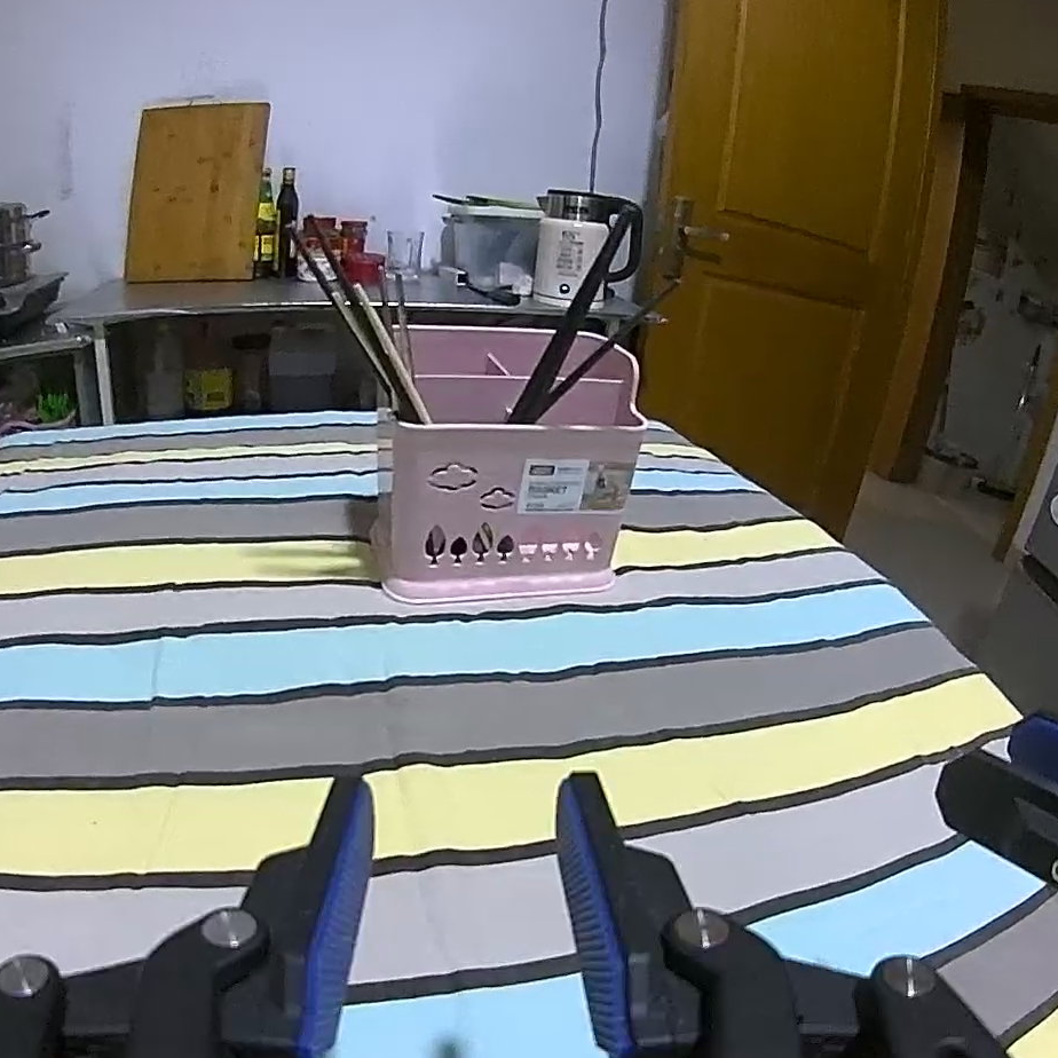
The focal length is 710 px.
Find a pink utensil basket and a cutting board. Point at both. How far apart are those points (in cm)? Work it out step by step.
Pink utensil basket: at (486, 511), depth ≈ 38.7 cm
Cutting board: at (199, 159), depth ≈ 126.8 cm
Offset in the image plane ≈ 113.3 cm
Depth offset = 126.8 − 38.7 = 88.1 cm
Distance = √(offset in the image plane² + depth offset²) = √(113.3² + 88.1²) = 143.5 cm
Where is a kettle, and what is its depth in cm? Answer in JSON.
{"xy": [575, 221], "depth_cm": 118.0}
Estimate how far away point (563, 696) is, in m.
0.339
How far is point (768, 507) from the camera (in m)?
0.547
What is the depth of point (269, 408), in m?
1.560
